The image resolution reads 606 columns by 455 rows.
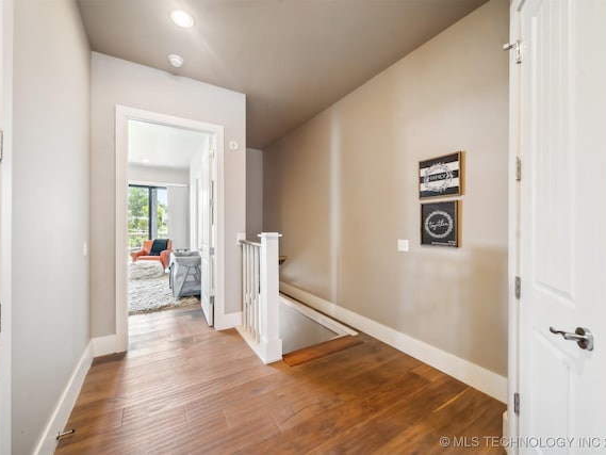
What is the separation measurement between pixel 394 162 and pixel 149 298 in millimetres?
4111

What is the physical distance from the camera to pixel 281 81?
2.74 metres

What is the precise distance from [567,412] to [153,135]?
5.65m

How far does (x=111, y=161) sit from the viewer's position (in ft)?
7.30

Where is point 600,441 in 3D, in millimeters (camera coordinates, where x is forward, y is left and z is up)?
(738, -856, -619)

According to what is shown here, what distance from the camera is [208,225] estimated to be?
2994 millimetres

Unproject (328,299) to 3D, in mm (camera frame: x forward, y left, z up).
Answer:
(3350, -340, -994)

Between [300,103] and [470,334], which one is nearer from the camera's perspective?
[470,334]

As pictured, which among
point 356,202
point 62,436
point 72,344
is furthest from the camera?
point 356,202

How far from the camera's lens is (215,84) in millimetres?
2725

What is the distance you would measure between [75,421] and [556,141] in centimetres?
282

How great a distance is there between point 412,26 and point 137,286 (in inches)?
224

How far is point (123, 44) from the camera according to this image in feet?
6.85

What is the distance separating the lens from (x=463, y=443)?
4.58 ft

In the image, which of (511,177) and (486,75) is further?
(486,75)

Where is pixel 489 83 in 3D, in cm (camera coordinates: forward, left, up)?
(181, -134, 104)

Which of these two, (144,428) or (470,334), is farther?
(470,334)

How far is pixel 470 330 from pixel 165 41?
3.45 metres

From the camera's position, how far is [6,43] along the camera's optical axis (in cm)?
81

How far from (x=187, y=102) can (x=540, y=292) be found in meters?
3.17

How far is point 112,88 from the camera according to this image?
2246 mm

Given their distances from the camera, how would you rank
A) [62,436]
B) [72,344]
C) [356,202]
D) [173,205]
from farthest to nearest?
[173,205] → [356,202] → [72,344] → [62,436]

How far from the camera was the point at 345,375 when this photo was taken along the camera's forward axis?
1.98 meters
